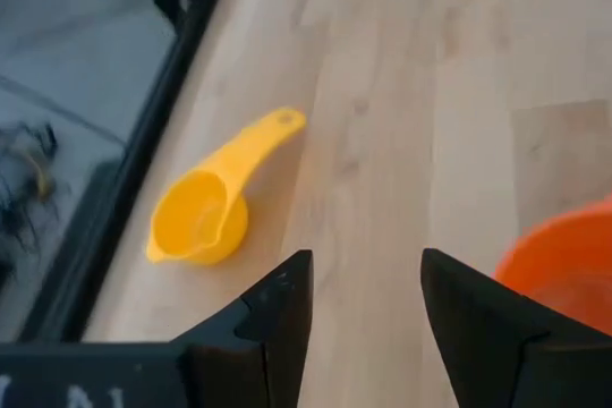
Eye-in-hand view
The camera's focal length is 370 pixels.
<question>If you scanned the image starting at its left edge, which would you reach last, the orange cup at (x=604, y=272) or the yellow cup at (x=205, y=212)?</question>
<answer>the orange cup</answer>
<question>If the picture were gradually cropped from its right side, which of the yellow cup at (x=205, y=212) or the orange cup at (x=604, y=272) would survive longer?</question>
<answer>the yellow cup</answer>
<question>In a depth image where larger numbers mean farther from the camera, which would have the larger value, the yellow cup at (x=205, y=212) or the orange cup at (x=604, y=272)?</question>
<answer>the yellow cup</answer>
